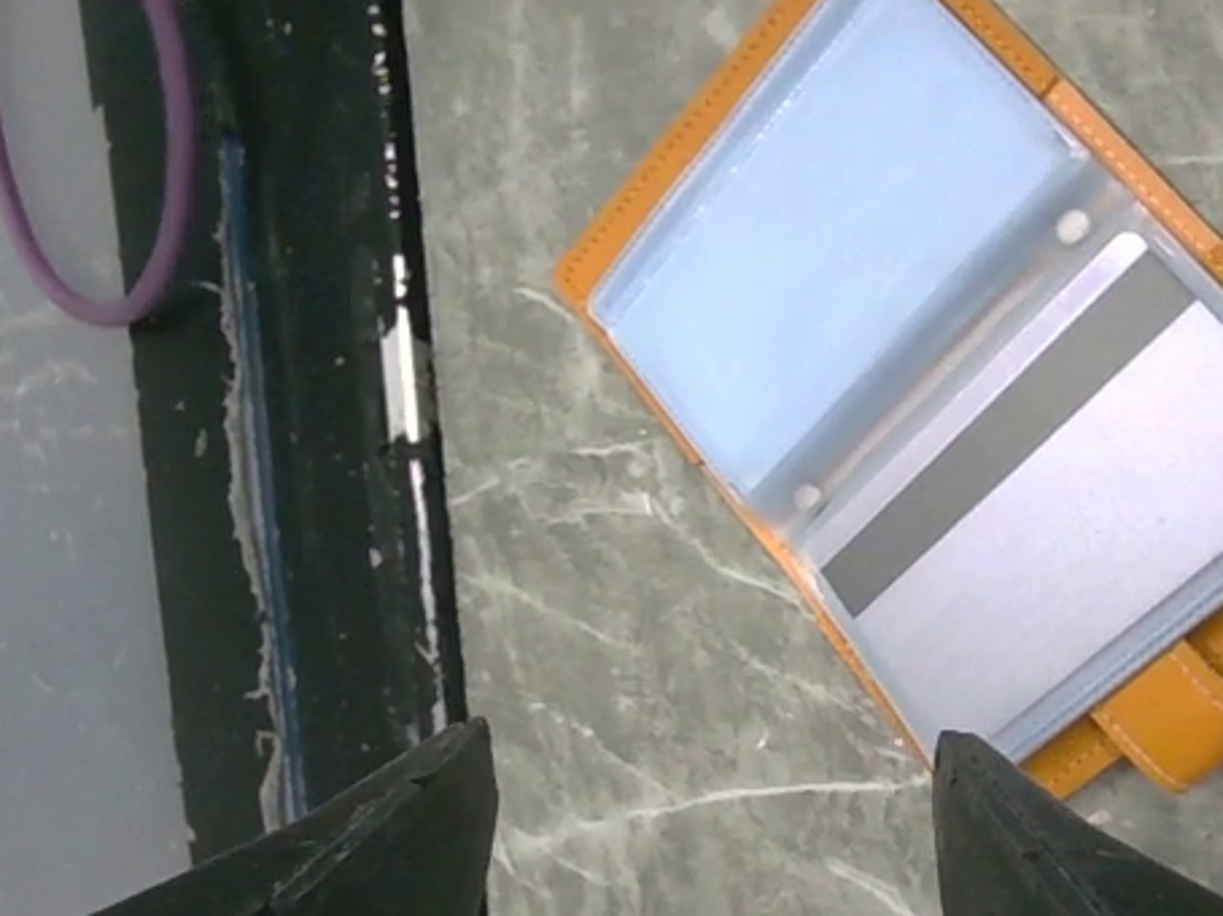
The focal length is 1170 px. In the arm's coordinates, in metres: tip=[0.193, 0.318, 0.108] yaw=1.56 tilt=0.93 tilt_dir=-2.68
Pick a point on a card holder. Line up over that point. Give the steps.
Card holder: pixel (1068, 475)
Where the gripper would land: (954, 681)
Error right in the picture ≈ 0.021 m
Error up in the picture ≈ 0.038 m
Picture right, in the arm's axes = (cos(yaw), sin(yaw)) = (cos(1.56), sin(1.56)) = (0.011, 1.000)
Picture up, in the arm's axes = (-sin(yaw), cos(yaw)) = (-1.000, 0.011)
Move = error right × picture right + error up × picture up = 0.021 × (0.011, 1.000) + 0.038 × (-1.000, 0.011) = (-0.038, 0.021) m
Goal = tip + move = (0.193, 0.318) + (-0.038, 0.021) = (0.155, 0.339) m
Length of the move = √((-0.038)² + 0.021²) = 0.043 m
Already lined up (within 0.02 m)? 0.043 ≥ 0.02, so no
